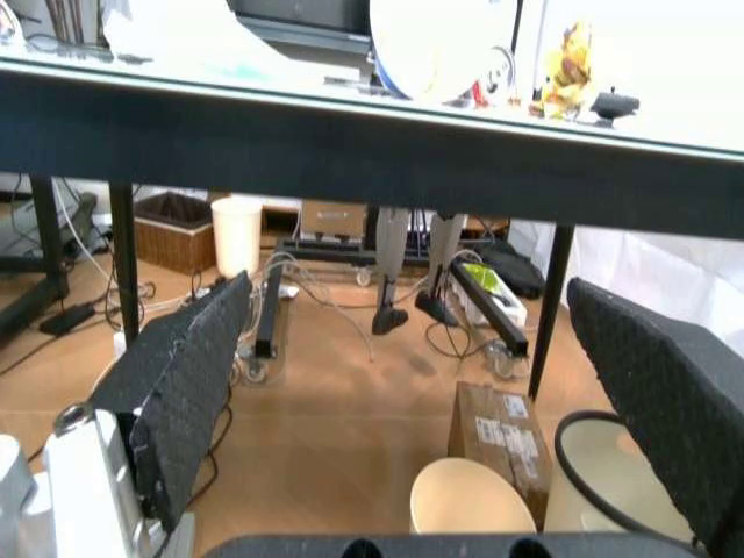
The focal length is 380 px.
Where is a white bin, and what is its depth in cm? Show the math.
Position in the image: (236, 214)
Edges: (215, 238), (259, 234)
Size in the image = sqrt((259 - 215)^2 + (238 - 234)^2) = 44 px
True size: about 20.7 cm
Distance = focal length * true size / size in the image = 380 * 20.7 / 44 = 178.8 cm
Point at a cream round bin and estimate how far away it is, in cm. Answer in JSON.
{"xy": [458, 496], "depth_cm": 77.7}
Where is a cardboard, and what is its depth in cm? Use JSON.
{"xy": [494, 430], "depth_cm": 92.4}
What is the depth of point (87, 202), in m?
1.944
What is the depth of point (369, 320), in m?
1.733
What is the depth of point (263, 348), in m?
1.237
